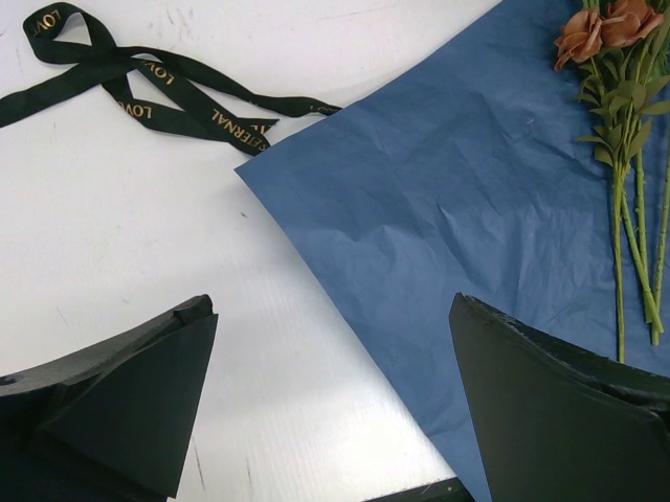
how far ahead of the gripper tips is the dark blue sheet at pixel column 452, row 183 along its axis
(in cm) Leave out the unit.

20.2

How far off are the gripper fingertips from the black ribbon in cm? Leave out the unit.

37.3

Need the left-right offset of the dark blue sheet wrt the fingertips. (in cm) Leave out the unit. Count right as positive.

10.4

